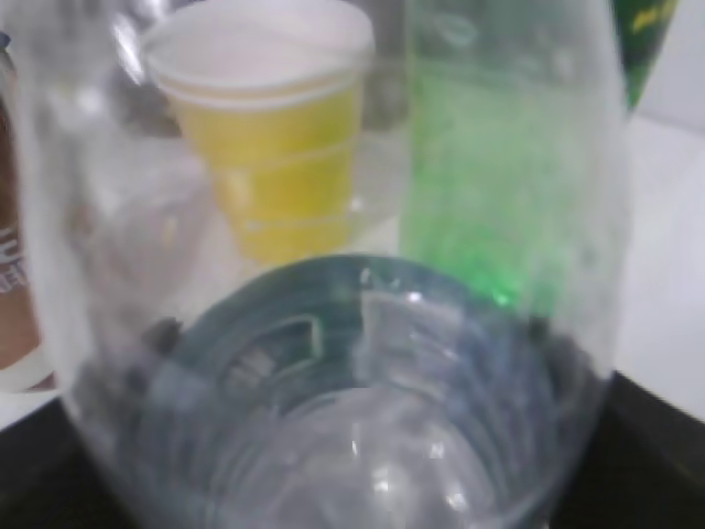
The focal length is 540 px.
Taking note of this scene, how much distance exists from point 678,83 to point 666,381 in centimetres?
17.6

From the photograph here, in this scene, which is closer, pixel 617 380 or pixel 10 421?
pixel 617 380

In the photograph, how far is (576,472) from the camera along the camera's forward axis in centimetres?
8.8

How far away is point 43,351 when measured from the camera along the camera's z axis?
15.7 centimetres

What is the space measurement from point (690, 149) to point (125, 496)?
244mm

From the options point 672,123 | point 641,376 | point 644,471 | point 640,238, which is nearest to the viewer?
point 644,471

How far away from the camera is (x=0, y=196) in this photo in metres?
0.13

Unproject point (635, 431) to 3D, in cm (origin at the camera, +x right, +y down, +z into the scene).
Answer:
(3.8, 2.5, 7.4)

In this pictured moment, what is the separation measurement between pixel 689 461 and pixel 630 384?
2.2cm

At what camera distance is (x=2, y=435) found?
0.08 metres

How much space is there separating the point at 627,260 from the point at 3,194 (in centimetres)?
18.8

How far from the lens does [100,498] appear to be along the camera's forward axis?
0.268 feet

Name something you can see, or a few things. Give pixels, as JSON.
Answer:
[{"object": "cestbon", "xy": [354, 363]}]

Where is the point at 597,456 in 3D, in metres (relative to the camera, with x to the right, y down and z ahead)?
(0.036, 0.031, 0.081)

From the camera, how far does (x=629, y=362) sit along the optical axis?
15.6 cm

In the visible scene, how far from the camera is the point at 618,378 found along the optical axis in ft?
0.29

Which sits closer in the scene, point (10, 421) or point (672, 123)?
point (10, 421)

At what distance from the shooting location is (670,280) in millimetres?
180
